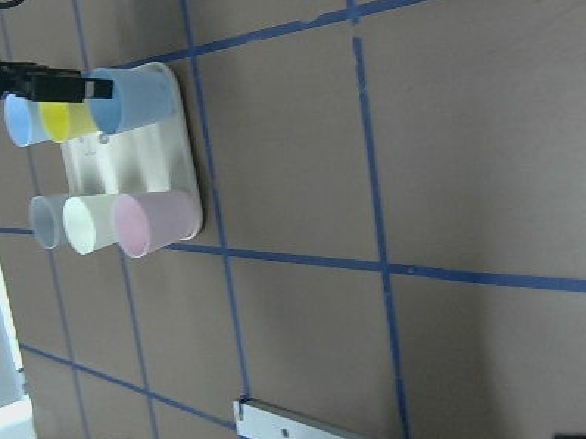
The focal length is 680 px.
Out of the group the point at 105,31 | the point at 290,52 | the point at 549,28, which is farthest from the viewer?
the point at 105,31

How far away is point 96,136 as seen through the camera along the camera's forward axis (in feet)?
3.196

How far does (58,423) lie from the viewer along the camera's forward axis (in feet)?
4.340

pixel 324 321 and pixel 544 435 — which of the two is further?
pixel 324 321

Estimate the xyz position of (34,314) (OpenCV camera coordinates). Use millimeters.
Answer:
(-484, 178, 1284)

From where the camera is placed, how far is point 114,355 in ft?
3.586

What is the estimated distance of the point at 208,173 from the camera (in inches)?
32.06

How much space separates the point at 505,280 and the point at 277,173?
271 millimetres

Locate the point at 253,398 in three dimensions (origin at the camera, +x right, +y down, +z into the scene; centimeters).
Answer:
(-4.8, 22.2, 85.4)

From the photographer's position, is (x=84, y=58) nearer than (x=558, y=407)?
No

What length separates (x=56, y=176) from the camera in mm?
1092

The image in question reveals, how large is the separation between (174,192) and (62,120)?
18.4 cm

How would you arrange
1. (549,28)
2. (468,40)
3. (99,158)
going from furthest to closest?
1. (99,158)
2. (468,40)
3. (549,28)

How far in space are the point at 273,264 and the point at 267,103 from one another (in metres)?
0.180

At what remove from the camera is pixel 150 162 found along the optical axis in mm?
892

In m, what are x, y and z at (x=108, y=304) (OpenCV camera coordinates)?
(-0.288, 0.132, 1.068)

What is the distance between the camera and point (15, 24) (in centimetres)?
106.9

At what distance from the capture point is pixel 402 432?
689 mm

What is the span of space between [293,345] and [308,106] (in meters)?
0.273

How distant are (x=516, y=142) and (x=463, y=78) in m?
0.067

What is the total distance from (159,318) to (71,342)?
1.000 ft

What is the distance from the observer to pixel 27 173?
45.72 inches

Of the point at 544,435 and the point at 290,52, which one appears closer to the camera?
the point at 544,435
